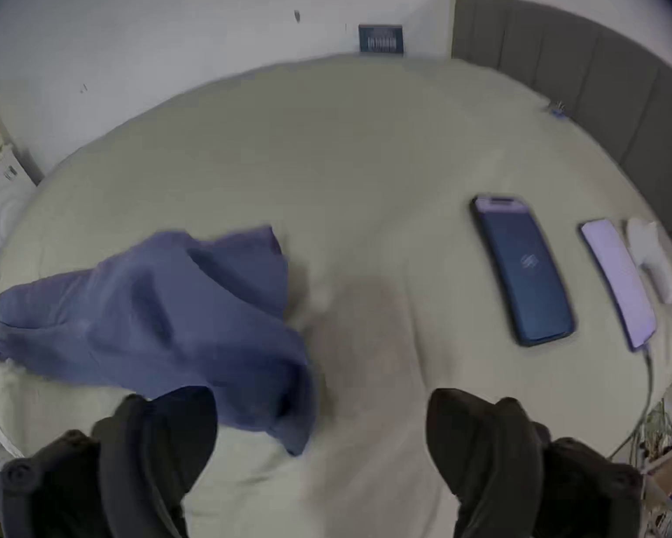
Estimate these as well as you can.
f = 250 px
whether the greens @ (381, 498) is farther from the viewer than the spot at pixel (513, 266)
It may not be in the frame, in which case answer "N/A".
N/A
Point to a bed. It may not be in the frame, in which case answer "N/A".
(358, 157)
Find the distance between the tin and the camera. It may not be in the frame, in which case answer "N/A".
N/A
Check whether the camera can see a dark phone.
Yes
